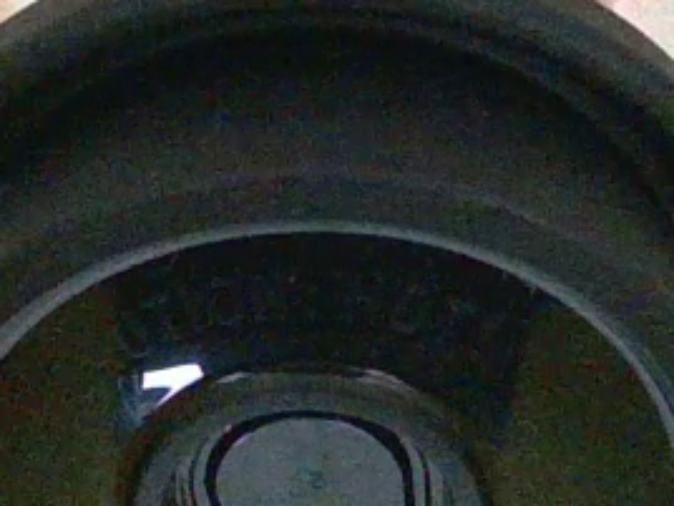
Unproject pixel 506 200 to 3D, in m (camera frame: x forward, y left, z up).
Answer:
(0.074, -0.013, 0.004)

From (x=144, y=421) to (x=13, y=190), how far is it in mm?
22

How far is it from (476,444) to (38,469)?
37mm

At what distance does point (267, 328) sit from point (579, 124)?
0.107 ft

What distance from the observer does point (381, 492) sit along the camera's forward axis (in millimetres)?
88

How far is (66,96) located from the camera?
0.279 feet

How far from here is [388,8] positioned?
0.265 ft

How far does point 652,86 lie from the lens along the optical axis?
3.34 inches

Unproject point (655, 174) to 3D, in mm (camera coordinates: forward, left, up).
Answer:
(91, -29, 7)

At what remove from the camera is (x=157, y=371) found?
8.3 centimetres

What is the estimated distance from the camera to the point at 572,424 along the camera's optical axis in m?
0.08

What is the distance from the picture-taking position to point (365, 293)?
0.08m

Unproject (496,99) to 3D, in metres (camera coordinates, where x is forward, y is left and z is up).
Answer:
(0.083, -0.014, 0.013)

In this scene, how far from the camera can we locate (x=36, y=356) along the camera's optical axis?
0.08 m

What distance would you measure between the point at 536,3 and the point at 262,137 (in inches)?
1.03

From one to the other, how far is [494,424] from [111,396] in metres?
0.03

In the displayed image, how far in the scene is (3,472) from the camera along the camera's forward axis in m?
0.08

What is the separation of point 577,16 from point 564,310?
0.081 ft
